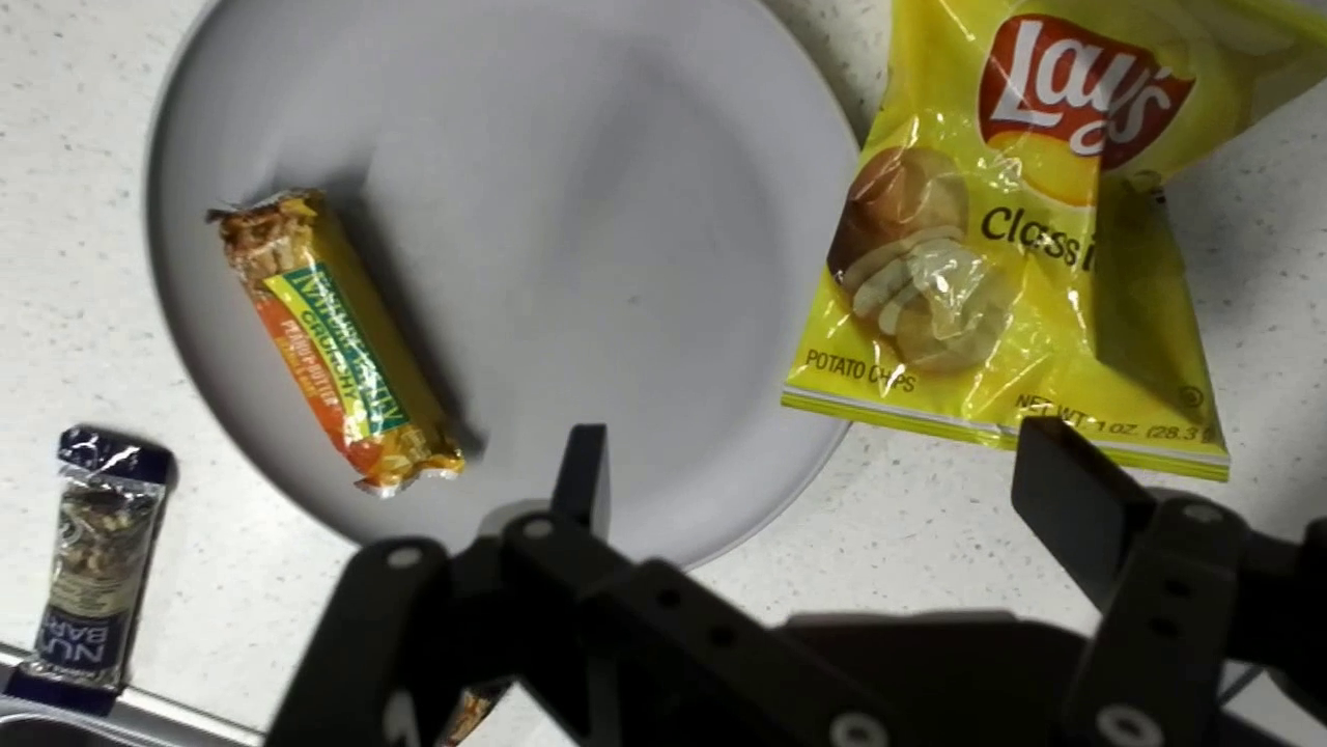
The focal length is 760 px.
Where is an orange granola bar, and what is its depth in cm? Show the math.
Location: (338, 348)
Endpoints: (261, 202), (416, 477)
Size in pixels = √((416 − 261)² + (477 − 202)²) = 316 px
Real size ≈ 11.7 cm
Depth = focal length × real size / size in pixels = 760 × 11.7 / 316 = 28.1 cm
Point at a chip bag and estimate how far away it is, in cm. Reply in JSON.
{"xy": [995, 258], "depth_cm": 21.8}
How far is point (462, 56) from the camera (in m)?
0.253
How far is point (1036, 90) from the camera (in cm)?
20.7
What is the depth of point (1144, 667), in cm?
7.5
